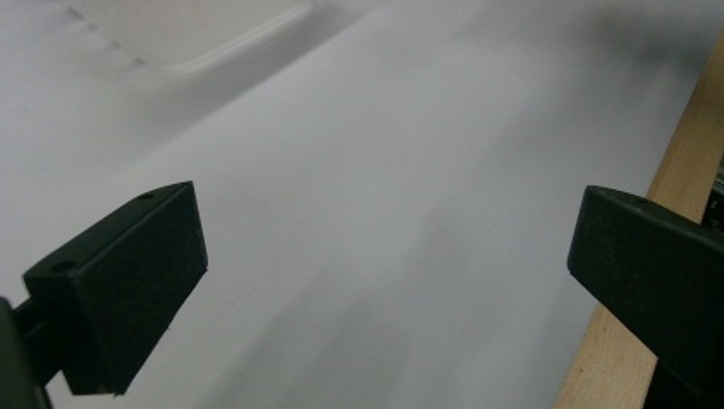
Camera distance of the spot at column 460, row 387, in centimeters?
approximately 12.7 centimeters

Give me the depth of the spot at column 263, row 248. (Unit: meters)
approximately 0.151 meters

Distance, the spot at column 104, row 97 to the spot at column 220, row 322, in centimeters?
approximately 14.4 centimeters

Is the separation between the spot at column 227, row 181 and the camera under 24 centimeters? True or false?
true

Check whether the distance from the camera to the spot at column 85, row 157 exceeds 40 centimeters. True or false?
false

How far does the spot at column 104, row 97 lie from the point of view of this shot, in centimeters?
approximately 19.3 centimeters

